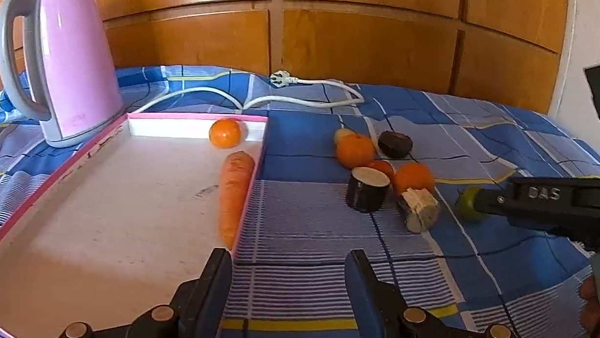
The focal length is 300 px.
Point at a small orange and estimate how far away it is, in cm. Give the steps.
Location: (225, 135)
Edges: (209, 133), (242, 133)
Size in the image = 242 − 209 = 33 px
Real size ≈ 3.6 cm
Depth = focal length × real size ÷ size in the image = 300 × 3.6 ÷ 33 = 32.7 cm
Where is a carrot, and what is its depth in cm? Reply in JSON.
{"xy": [239, 166], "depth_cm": 24.3}
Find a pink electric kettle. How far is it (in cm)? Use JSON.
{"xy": [71, 73], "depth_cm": 30.5}
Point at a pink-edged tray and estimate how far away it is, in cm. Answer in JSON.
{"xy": [100, 245], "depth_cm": 19.3}
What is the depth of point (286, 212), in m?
0.244
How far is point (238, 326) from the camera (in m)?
0.152
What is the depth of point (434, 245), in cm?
20.9
